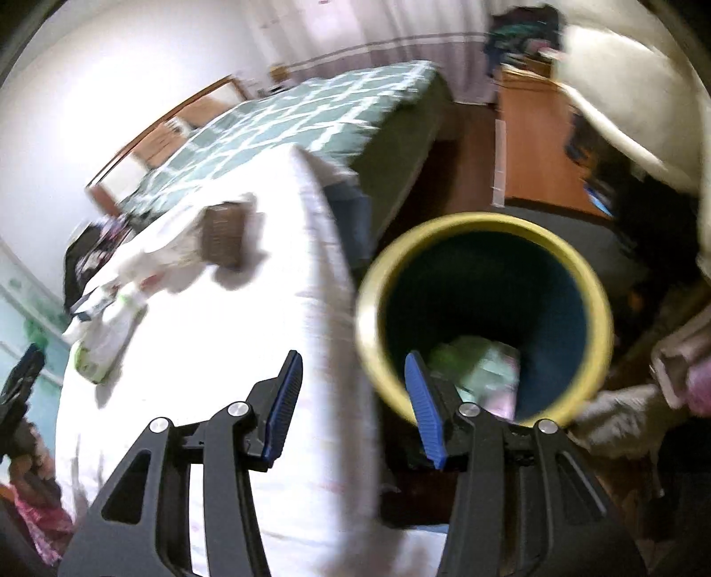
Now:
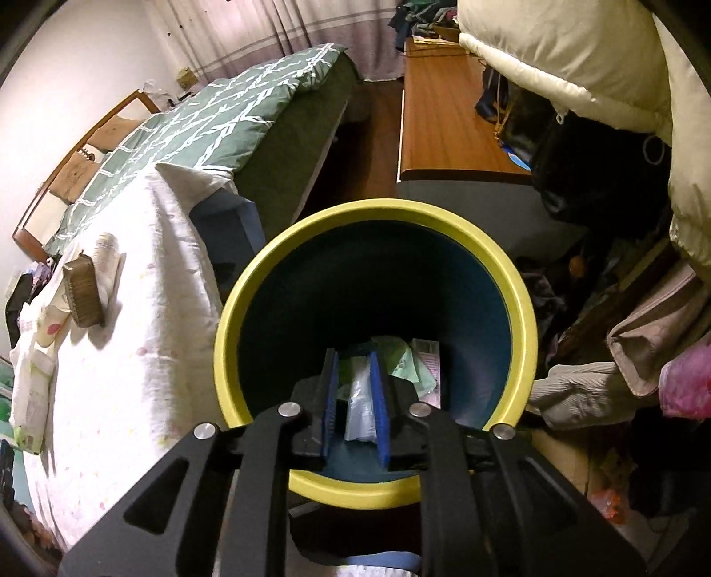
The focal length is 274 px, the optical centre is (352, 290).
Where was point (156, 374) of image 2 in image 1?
[319, 316]
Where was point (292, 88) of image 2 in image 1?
[397, 99]
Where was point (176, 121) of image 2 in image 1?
[271, 111]
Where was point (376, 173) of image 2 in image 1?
[465, 195]
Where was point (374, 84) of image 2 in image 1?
[464, 107]
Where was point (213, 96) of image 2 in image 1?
[310, 94]
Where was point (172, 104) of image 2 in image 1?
[263, 95]
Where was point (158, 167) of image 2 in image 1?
[295, 147]
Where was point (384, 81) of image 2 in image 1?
[473, 105]
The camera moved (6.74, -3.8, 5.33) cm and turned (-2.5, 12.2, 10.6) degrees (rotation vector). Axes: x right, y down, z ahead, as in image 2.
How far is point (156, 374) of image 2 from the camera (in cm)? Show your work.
Same point in image 1: (319, 316)
Lens distortion: too large to triangulate
Depth by eye: about 14.5 cm
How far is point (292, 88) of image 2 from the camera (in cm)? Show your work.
Same point in image 1: (397, 99)
Lens distortion: too large to triangulate
Depth by eye: about 82.0 cm
